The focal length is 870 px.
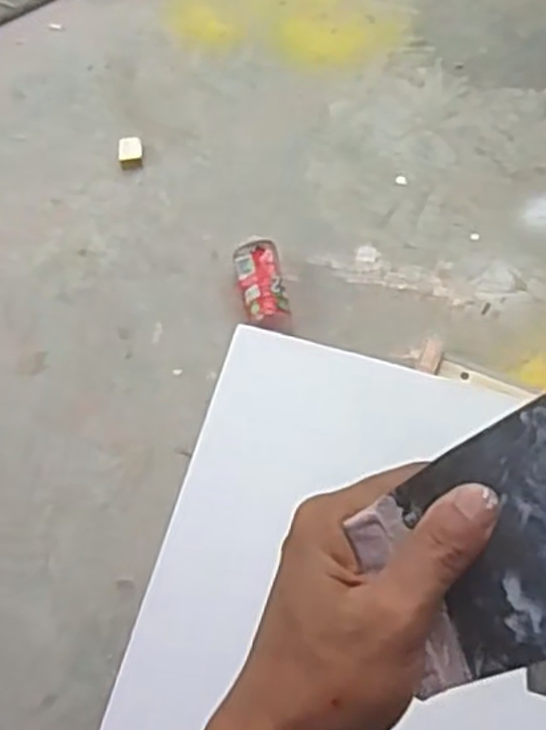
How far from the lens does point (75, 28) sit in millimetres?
1335

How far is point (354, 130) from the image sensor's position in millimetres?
1186

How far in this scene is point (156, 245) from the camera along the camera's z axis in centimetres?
111.9

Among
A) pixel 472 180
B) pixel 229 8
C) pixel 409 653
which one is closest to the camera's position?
pixel 409 653

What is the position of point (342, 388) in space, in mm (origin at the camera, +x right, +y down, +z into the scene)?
(58, 19, 727)

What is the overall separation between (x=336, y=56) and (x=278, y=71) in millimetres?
89

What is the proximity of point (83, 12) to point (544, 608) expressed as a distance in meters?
1.264

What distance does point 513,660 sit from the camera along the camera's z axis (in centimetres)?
34.8

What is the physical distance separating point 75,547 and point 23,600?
72mm

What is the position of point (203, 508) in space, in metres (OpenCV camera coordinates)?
(-0.054, 0.112, 0.691)

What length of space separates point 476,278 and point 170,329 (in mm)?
372

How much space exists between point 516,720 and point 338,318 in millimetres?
519

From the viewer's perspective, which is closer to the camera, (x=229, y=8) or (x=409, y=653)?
(x=409, y=653)

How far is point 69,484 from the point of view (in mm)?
958

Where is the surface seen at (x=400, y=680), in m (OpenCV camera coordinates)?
(0.046, 0.113, 0.318)

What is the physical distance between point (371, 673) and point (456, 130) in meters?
0.977

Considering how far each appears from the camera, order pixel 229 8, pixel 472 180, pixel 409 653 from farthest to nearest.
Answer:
pixel 229 8, pixel 472 180, pixel 409 653

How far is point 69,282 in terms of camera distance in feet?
3.598

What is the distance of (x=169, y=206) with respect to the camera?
1.147 metres

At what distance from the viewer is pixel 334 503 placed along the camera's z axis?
344mm

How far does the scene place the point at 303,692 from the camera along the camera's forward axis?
12.43 inches

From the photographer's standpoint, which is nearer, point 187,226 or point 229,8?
point 187,226
